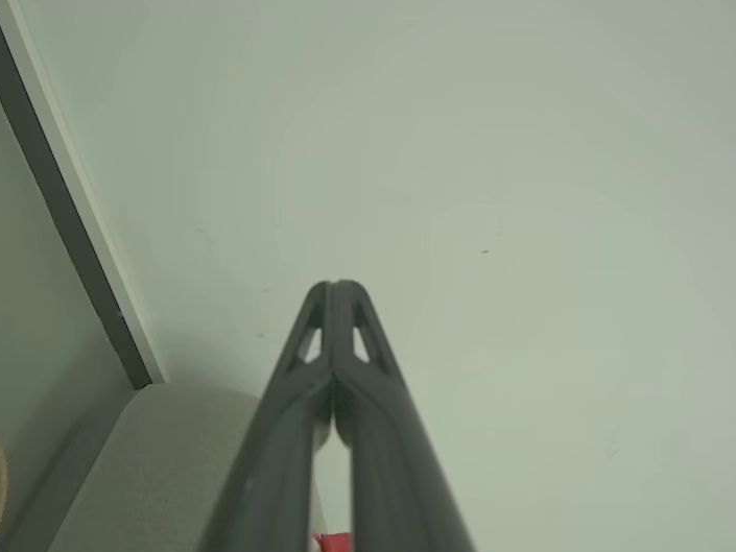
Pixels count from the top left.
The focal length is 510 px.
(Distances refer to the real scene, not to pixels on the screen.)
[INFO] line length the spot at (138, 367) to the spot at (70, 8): 53 cm.
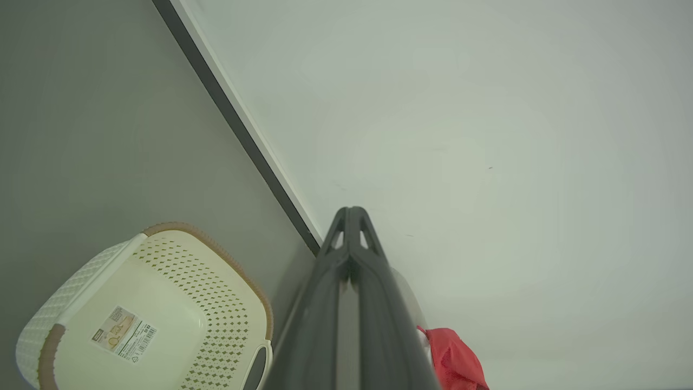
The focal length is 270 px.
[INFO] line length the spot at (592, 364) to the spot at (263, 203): 137 cm.
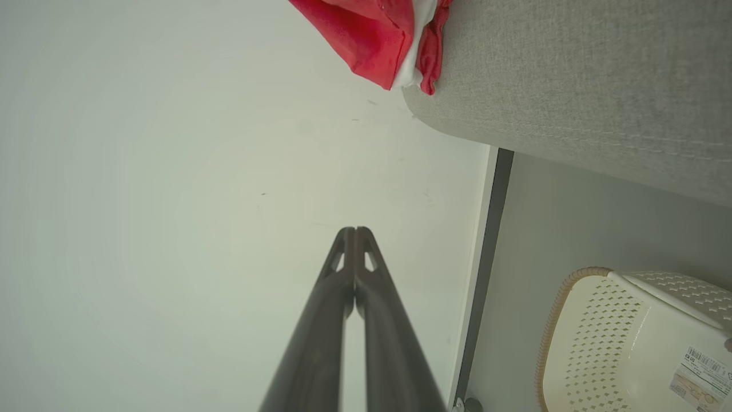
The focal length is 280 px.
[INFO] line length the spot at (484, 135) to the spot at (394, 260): 51 cm.
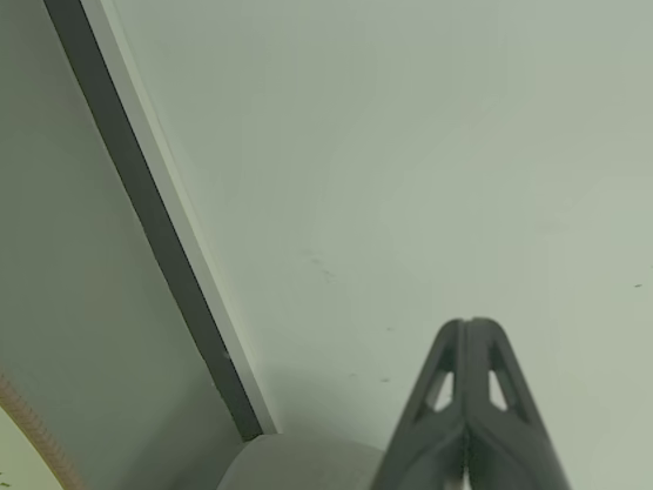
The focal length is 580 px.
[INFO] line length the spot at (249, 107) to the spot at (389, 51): 17 cm.
